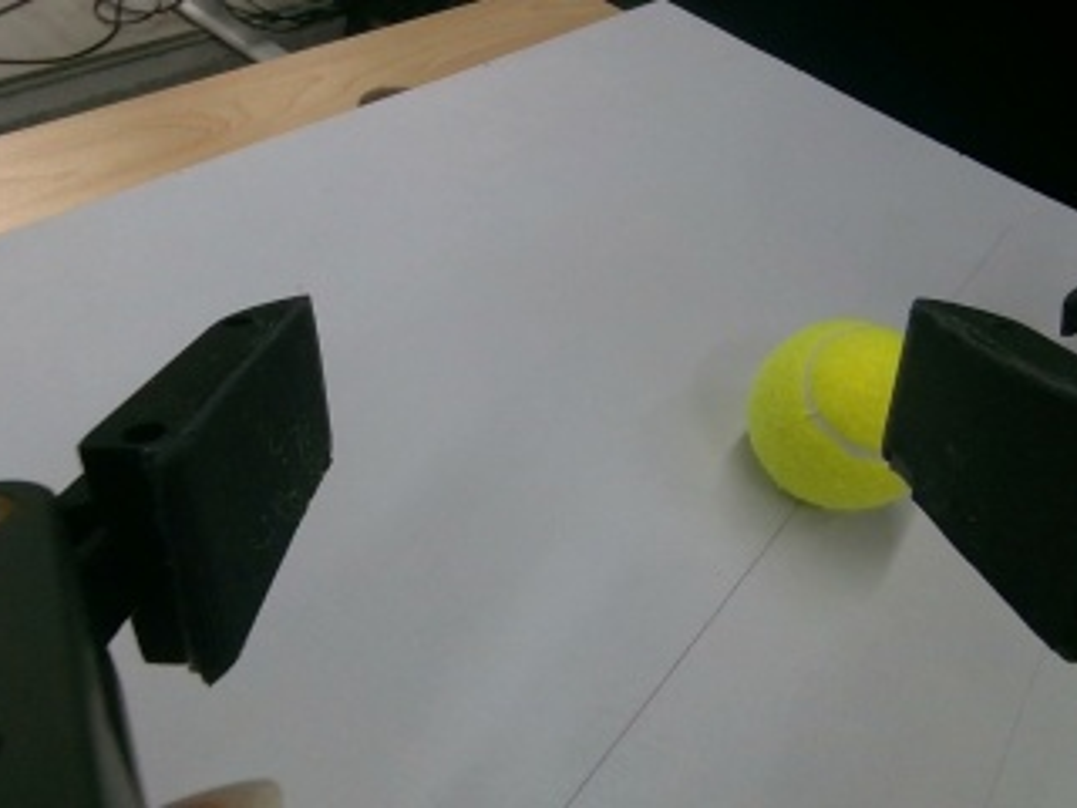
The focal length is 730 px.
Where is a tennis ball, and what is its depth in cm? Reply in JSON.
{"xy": [822, 392], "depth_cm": 23.4}
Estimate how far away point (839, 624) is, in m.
0.242
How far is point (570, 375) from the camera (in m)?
0.293
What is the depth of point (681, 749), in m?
0.207
